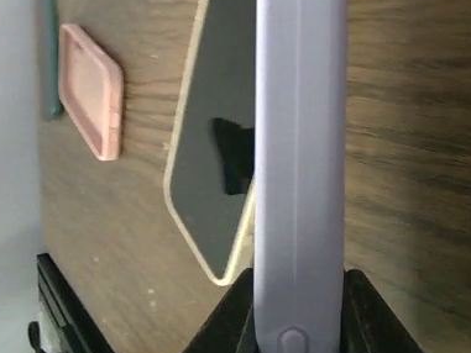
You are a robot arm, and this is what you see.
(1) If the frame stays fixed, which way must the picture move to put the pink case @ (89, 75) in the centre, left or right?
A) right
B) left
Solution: A
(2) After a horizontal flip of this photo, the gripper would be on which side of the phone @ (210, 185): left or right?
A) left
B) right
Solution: A
